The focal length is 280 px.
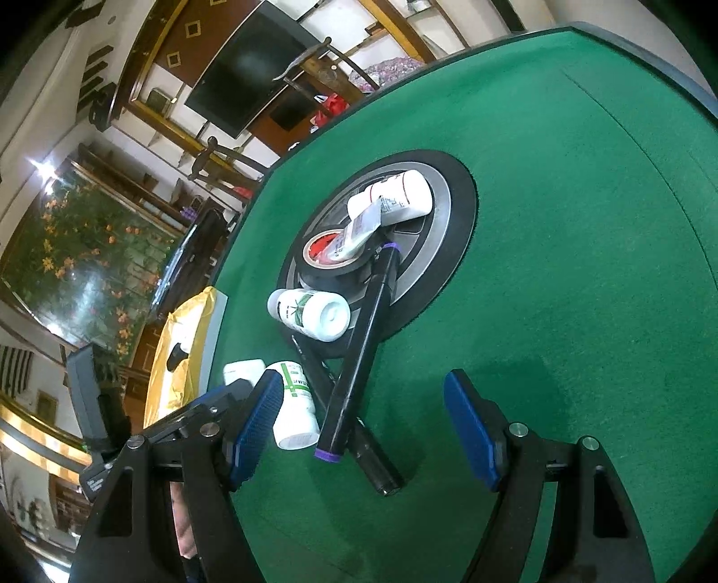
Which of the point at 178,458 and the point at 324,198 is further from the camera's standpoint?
the point at 324,198

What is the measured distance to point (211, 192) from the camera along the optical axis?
2.70m

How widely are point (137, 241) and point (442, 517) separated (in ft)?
11.69

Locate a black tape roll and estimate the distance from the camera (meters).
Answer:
(336, 265), 0.181 meters

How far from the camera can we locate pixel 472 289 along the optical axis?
0.486ft

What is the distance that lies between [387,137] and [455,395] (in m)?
0.33

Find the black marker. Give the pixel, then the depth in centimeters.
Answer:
(359, 358), 15.1 centimeters

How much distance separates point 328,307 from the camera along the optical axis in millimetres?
175

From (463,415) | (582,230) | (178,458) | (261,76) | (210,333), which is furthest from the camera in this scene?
(261,76)

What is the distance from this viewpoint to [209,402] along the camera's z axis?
0.17 metres

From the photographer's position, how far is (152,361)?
2251 mm

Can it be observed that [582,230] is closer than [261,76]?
Yes

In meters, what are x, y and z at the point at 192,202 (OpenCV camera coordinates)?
(-2.117, -1.293, 2.850)

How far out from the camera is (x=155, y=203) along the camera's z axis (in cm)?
256.8

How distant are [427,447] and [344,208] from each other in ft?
0.79

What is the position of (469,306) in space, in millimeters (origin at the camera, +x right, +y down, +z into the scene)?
(60, 1, 145)

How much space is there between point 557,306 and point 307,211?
31.9 cm

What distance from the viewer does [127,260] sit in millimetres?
2246

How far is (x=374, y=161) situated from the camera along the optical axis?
0.980 ft
